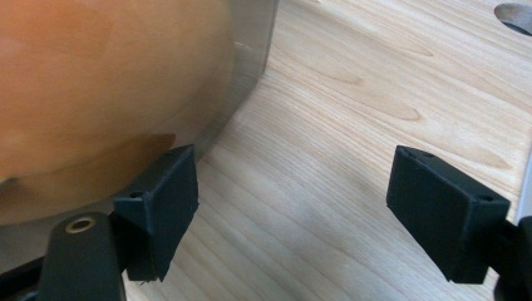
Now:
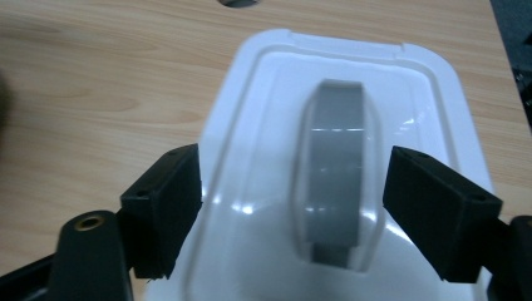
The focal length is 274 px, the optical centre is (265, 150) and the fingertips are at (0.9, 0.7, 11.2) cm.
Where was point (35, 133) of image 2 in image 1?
[306, 109]
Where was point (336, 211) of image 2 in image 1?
out of view
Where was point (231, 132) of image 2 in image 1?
out of view
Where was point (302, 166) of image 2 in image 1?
out of view
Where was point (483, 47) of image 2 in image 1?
out of view
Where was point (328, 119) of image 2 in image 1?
out of view
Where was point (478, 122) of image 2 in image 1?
out of view
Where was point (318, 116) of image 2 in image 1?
out of view
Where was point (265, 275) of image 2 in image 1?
out of view
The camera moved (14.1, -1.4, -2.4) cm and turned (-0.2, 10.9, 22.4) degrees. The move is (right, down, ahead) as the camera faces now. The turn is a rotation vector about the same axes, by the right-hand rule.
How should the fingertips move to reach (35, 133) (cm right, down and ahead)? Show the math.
Match in image 1: (306, 109)
Lens distortion: small
Without the rotation = (306, 109) rotated by (0.2, -10.9, -22.4) degrees = (236, 106)
Disparity in x = 236 - 35 = 201 px
Pixels from centre = 236 - 265 = -29 px
Depth = (focal length × move right - pixels from centre × move ahead) / disparity = (274 × 14.1 - (-29) × (-2.4)) / 201 = (3863.4 - 69.6) / 201 = 3793.8 / 201 = 18.9 cm
Right of the camera = (x - centre x) × depth / focal length = (35 - 265) × 18.9 / 274 = -15.9 cm
Down from the camera = (y - centre y) × depth / focal length = (133 - 150) × 18.9 / 274 = -1.2 cm
From the fingertips = (right, down, depth) - fingertips = (-15.9, -1.2, 18.9) - (0.9, 0.7, 11.2) = (-16.8, -1.9, 7.7) cm
If I closed now, would that point be between the fingertips? no
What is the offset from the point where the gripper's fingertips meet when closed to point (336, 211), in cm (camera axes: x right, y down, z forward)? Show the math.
Match in image 1: out of view, so can't triangulate
Depth ≈ 12.4 cm
Right of the camera = (x - centre x) × depth / focal length = (336 - 265) × 12.4 / 274 = 3.2 cm
Down from the camera = (y - centre y) × depth / focal length = (211 - 150) × 12.4 / 274 = 2.8 cm
From the fingertips = (right, down, depth) - fingertips = (3.2, 2.8, 12.4) - (0.9, 0.7, 11.2) = (2.3, 2.1, 1.2) cm
If I closed now, would that point be between the fingertips? no
